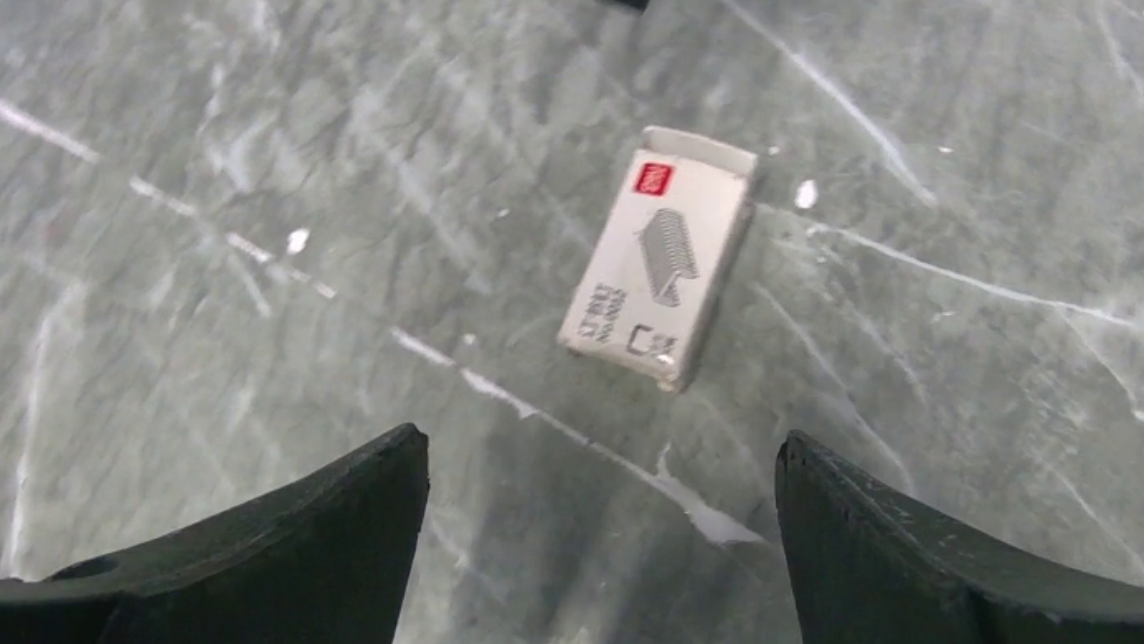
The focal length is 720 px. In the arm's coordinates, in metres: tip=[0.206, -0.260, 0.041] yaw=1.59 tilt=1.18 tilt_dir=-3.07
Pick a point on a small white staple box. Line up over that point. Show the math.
Small white staple box: pixel (642, 301)
Spot straight below the gripper: (618, 463)
Offset right in the image ≈ 0.008 m
Offset up in the image ≈ 0.035 m
Image right, in the arm's axes = (cos(yaw), sin(yaw)) = (cos(1.59), sin(1.59)) = (-0.019, 1.000)
Image up, in the arm's axes = (-sin(yaw), cos(yaw)) = (-1.000, -0.019)
Move = offset right * image right + offset up * image up = 0.008 * (-0.019, 1.000) + 0.035 * (-1.000, -0.019) = (-0.035, 0.007) m
New position = tip + move = (0.206, -0.260) + (-0.035, 0.007) = (0.171, -0.253) m
Length of the move = sqrt((-0.035)^2 + 0.007^2) = 0.036 m
Lined up before moving (within 0.02 m)? 0.036 >= 0.02, so no
